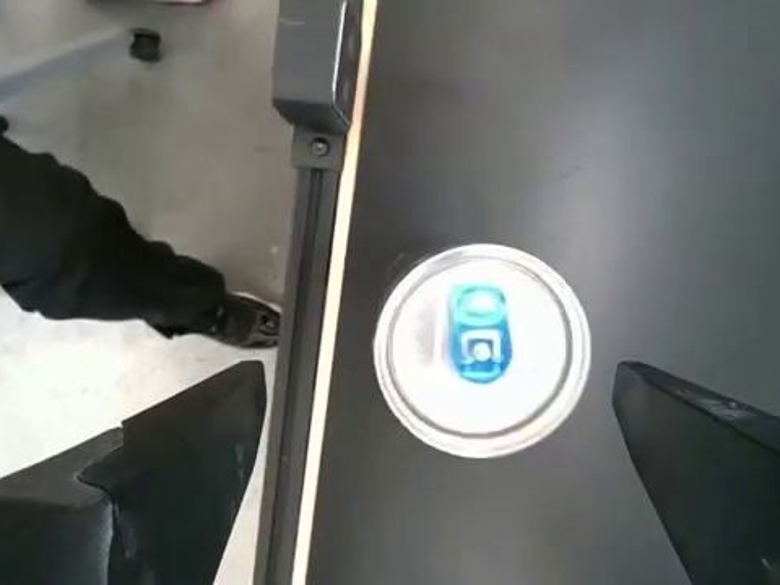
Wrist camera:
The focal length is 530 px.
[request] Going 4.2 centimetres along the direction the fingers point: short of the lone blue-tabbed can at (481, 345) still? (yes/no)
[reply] No.
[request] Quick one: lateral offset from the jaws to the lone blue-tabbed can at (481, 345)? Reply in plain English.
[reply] With respect to the gripper tips, the lateral displacement of the lone blue-tabbed can at (481, 345) is 1.3 centimetres right.
